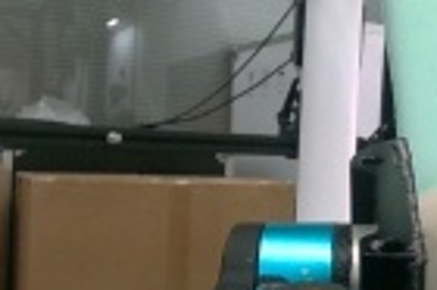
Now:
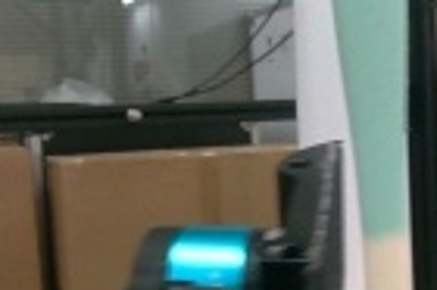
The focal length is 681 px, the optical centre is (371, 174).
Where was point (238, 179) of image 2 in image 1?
[210, 209]
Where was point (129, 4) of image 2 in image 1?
[112, 27]
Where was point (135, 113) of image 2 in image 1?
[116, 136]
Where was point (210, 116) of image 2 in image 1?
[188, 145]
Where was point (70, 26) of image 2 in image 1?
[53, 44]
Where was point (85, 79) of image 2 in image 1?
[63, 98]
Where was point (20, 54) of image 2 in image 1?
out of view
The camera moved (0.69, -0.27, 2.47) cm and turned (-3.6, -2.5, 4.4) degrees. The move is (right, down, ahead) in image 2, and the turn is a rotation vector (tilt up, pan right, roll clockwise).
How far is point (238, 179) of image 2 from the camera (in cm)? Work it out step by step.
In image 1: (210, 209)
Lens distortion: small
Without the rotation = (210, 209) rotated by (3.6, 2.5, -4.4) degrees = (243, 177)
Parallax in x = 243 - 238 = 5 px, too small to triangulate
Estimated depth ≈ 197.4 cm
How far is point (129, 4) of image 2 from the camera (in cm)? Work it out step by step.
In image 1: (112, 27)
Lens distortion: small
Without the rotation = (112, 27) rotated by (3.6, 2.5, -4.4) degrees = (130, 4)
Parallax in x = 130 - 129 = 1 px, too small to triangulate
Estimated depth ≈ 277.8 cm
